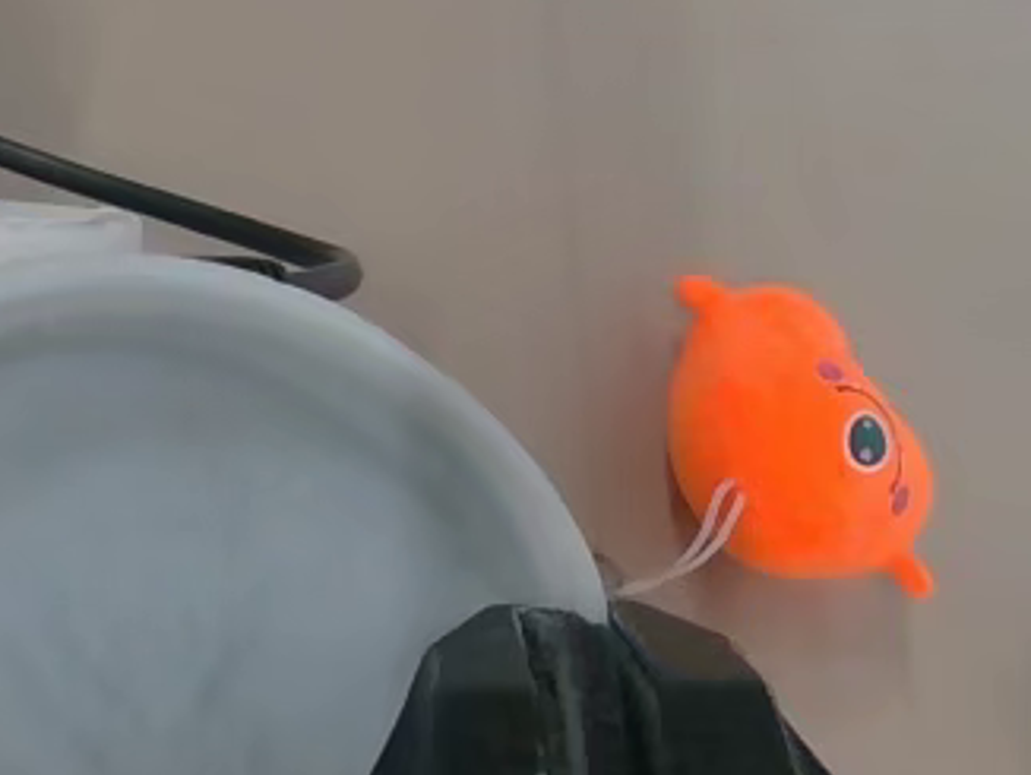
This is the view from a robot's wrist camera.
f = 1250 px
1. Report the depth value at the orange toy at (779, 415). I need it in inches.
About 12.4 inches from the camera.
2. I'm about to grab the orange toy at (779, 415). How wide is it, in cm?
Approximately 6.6 centimeters.
